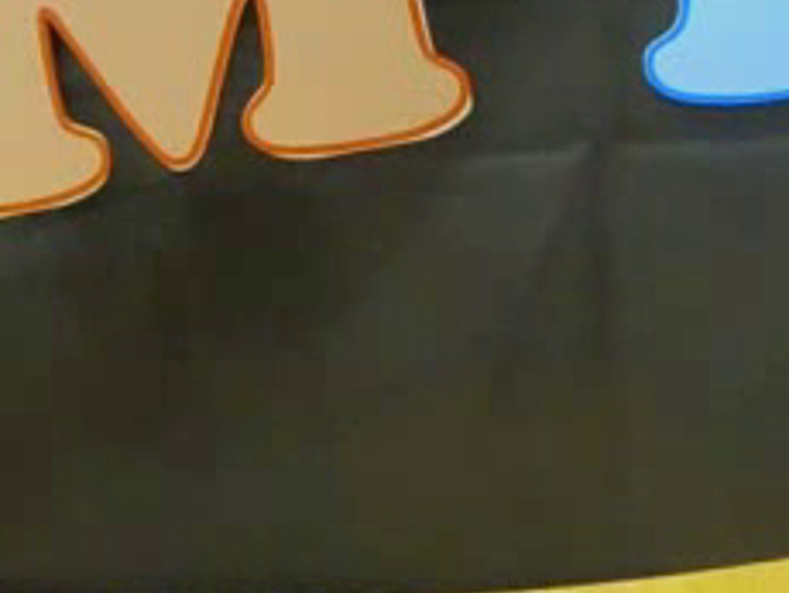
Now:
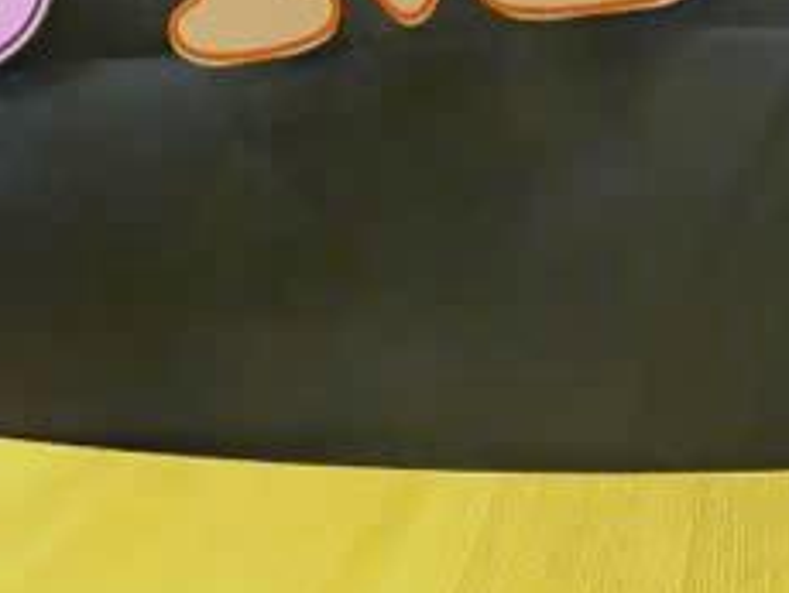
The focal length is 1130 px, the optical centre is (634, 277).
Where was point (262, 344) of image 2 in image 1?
[63, 494]
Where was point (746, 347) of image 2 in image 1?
[540, 469]
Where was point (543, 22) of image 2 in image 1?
[312, 160]
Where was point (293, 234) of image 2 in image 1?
[81, 383]
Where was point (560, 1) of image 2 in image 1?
[326, 140]
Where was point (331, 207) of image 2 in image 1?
[116, 354]
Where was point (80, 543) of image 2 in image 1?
out of view
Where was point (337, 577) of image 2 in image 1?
out of view
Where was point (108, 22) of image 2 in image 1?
out of view
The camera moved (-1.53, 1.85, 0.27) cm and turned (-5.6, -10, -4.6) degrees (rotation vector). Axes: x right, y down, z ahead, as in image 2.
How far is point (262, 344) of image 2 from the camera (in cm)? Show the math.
Match in image 1: (63, 494)
Lens distortion: too large to triangulate
Depth by eye ~ 78.0 cm
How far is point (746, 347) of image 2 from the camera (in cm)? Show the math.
Match in image 1: (540, 469)
Lens distortion: too large to triangulate
Depth by eye ~ 76.0 cm
